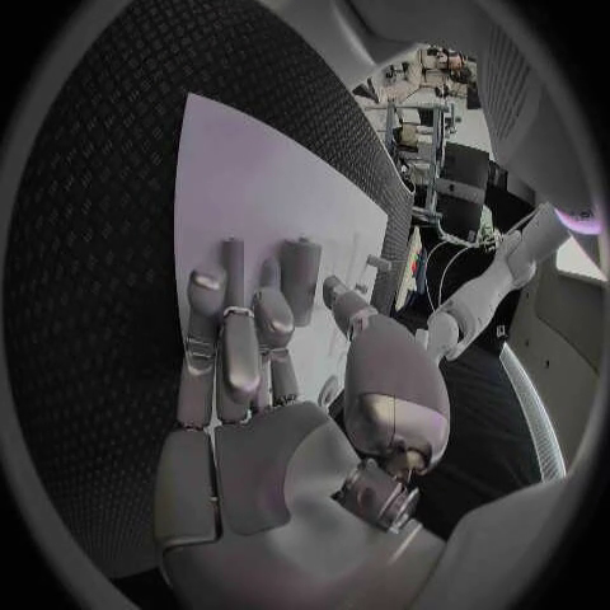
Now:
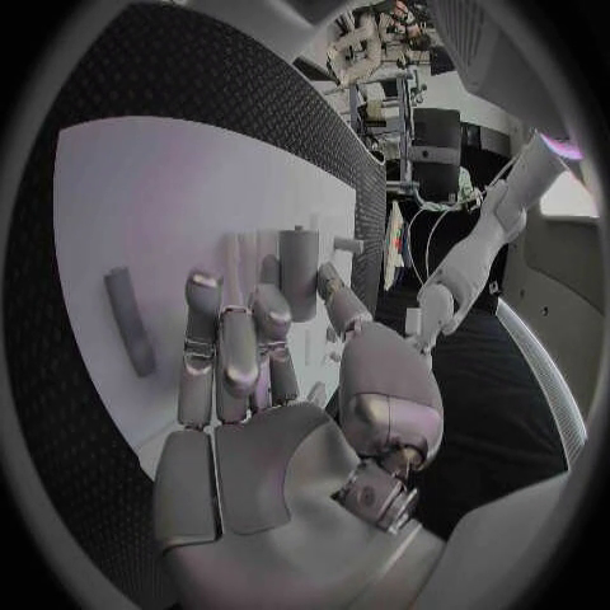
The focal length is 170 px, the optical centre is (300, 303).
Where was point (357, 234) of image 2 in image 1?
[384, 254]
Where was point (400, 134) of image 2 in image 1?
[430, 163]
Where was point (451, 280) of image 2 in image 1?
[460, 312]
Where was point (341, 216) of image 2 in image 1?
[373, 236]
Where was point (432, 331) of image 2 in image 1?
[437, 353]
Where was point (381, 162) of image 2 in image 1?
[412, 191]
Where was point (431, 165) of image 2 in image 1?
[455, 200]
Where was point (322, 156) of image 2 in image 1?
[367, 184]
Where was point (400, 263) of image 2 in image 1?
[413, 287]
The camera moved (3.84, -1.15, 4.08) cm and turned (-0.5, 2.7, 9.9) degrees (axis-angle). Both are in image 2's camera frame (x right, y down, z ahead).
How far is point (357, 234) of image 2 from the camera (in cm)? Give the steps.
Same point in image 1: (384, 254)
Lens distortion: too large to triangulate
Depth by eye ≈ 34.0 cm
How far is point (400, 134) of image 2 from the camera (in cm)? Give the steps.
Same point in image 1: (430, 163)
Lens distortion: too large to triangulate
Depth by eye ≈ 71.9 cm
